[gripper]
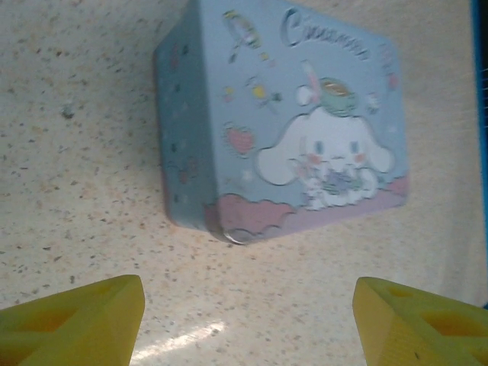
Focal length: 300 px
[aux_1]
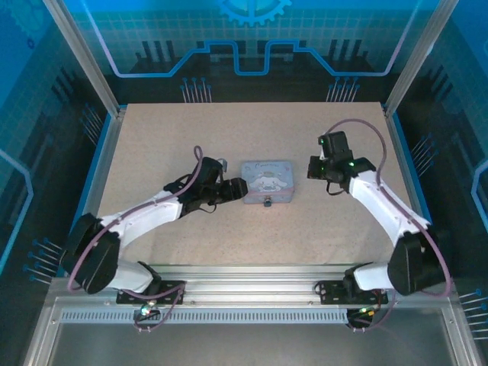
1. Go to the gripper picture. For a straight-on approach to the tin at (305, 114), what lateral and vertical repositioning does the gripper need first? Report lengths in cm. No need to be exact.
The horizontal and vertical correction to target the tin at (305, 114) is 3 cm to the right and 3 cm up.
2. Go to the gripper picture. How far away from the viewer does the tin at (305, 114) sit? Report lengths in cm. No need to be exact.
The tin at (305, 114) appears at a camera distance of 17 cm.
